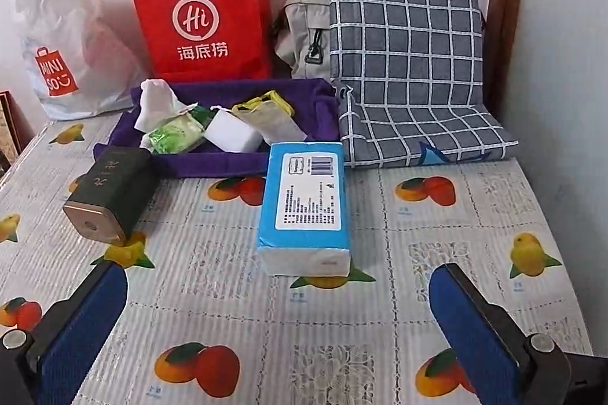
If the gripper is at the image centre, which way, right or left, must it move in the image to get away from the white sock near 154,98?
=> right
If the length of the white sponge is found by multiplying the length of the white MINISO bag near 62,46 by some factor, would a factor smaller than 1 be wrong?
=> no
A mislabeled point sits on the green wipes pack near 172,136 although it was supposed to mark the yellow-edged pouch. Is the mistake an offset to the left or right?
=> left
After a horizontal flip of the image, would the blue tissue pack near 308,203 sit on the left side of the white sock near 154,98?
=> yes
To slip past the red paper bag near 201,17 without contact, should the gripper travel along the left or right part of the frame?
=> right
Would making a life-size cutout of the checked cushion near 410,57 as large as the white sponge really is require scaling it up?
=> no
